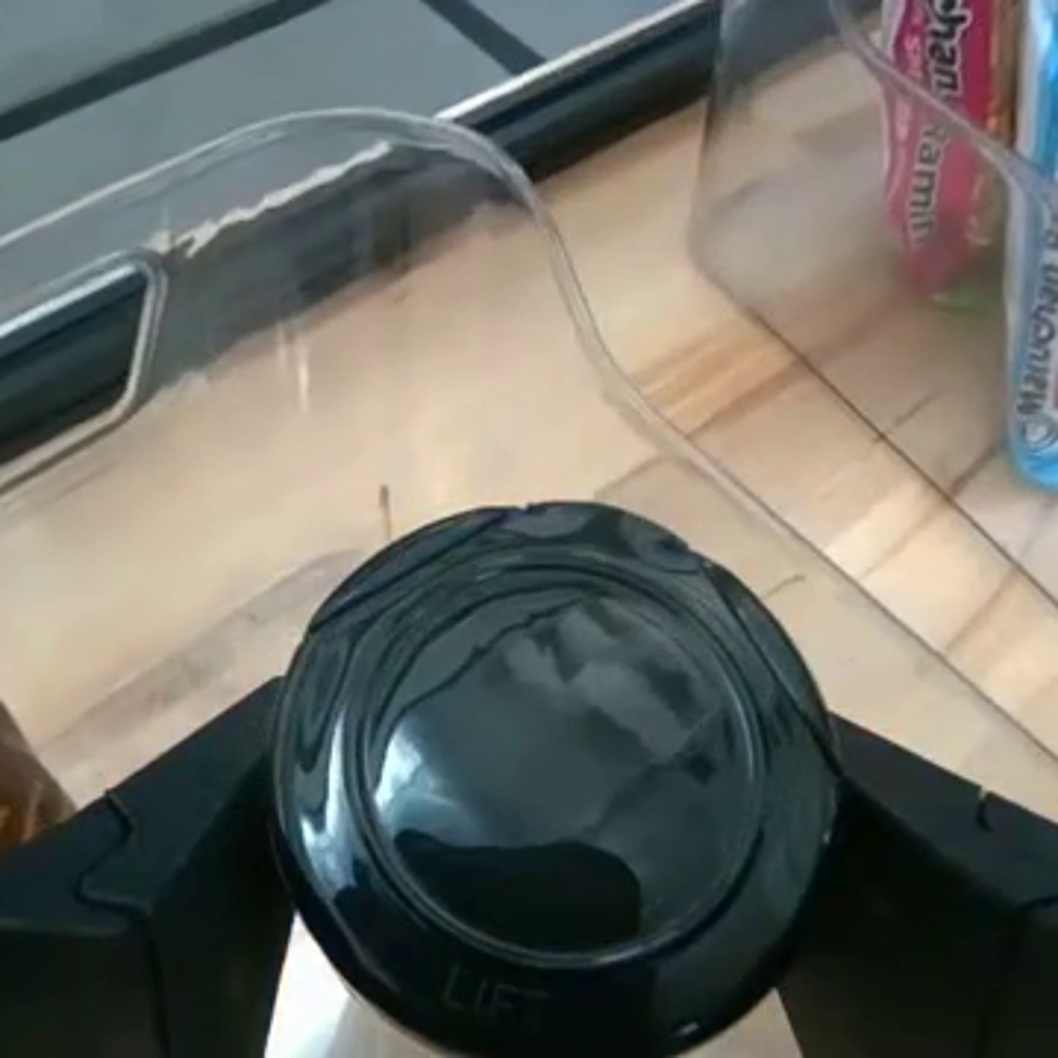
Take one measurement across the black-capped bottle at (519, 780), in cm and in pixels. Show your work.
Physical size ≈ 4.5 cm
Endpoints: (271, 780), (841, 780)
Size in pixels = 841 − 271 = 570 px
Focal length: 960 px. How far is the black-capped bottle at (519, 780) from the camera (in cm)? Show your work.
Depth = focal length × physical size / size in pixels = 960 × 4.5 / 570 = 7.6 cm
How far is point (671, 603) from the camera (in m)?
0.079
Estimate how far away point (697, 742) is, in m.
0.074
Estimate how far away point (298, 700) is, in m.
0.079
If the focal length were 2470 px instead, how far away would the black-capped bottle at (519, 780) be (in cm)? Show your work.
Depth = focal length × physical size / size in pixels = 2470 × 4.5 / 570 = 19.5 cm
